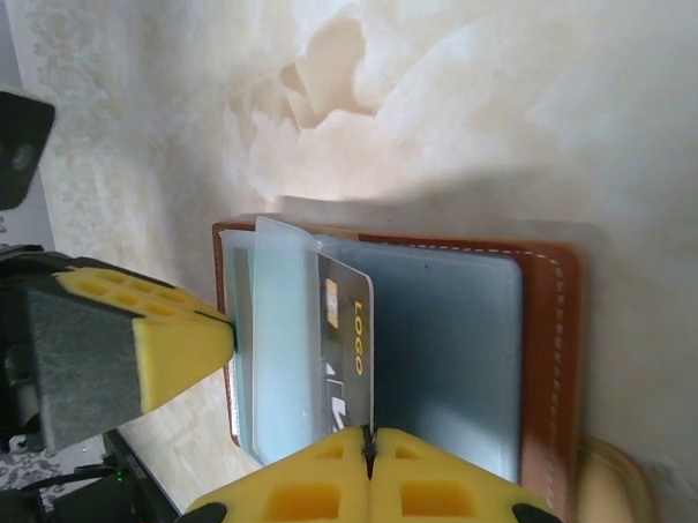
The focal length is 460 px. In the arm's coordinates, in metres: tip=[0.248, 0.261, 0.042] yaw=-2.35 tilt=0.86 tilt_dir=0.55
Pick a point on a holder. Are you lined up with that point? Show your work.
Holder: pixel (542, 346)
Spot straight below the gripper: (450, 409)
Offset right in the picture ≈ 0.019 m
Offset up in the picture ≈ 0.022 m
Picture right, in the arm's axes = (cos(yaw), sin(yaw)) = (cos(-2.35), sin(-2.35)) = (-0.703, -0.711)
Picture up, in the arm's axes = (-sin(yaw), cos(yaw)) = (0.711, -0.703)
Move = offset right × picture right + offset up × picture up = 0.019 × (-0.703, -0.711) + 0.022 × (0.711, -0.703) = (0.002, -0.029) m
Goal = tip + move = (0.248, 0.261) + (0.002, -0.029) = (0.250, 0.232) m
Length of the move = √(0.002² + (-0.029)²) = 0.029 m
Lined up (within 0.02 m)? 0.029 ≥ 0.02, so no
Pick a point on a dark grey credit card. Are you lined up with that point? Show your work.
Dark grey credit card: pixel (346, 341)
Spot straight below the gripper: (450, 409)
Offset right in the picture ≈ -0.030 m
Offset up in the picture ≈ 0.011 m
Picture right, in the arm's axes = (cos(yaw), sin(yaw)) = (cos(-2.35), sin(-2.35)) = (-0.703, -0.711)
Picture up, in the arm's axes = (-sin(yaw), cos(yaw)) = (0.711, -0.703)
Move = offset right × picture right + offset up × picture up = -0.030 × (-0.703, -0.711) + 0.011 × (0.711, -0.703) = (0.029, 0.014) m
Goal = tip + move = (0.248, 0.261) + (0.029, 0.014) = (0.277, 0.275) m
Length of the move = √(0.029² + 0.014²) = 0.032 m
Lined up (within 0.02 m)? 0.032 ≥ 0.02, so no
